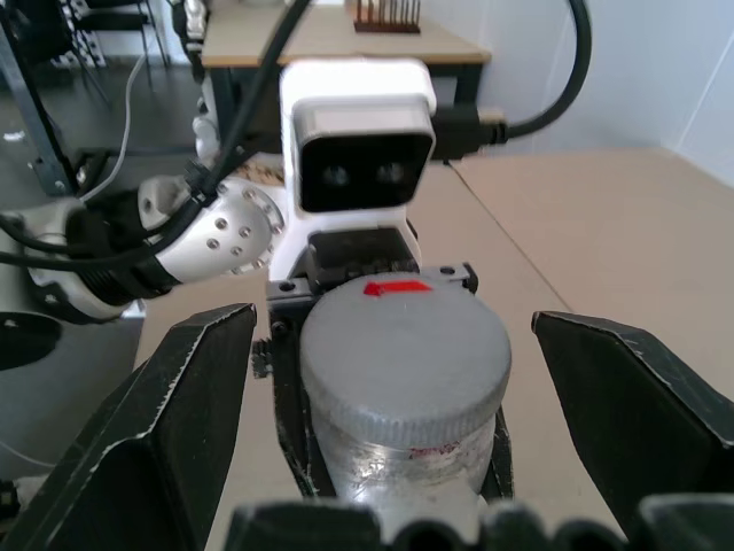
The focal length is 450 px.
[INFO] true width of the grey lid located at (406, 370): 4.4 centimeters
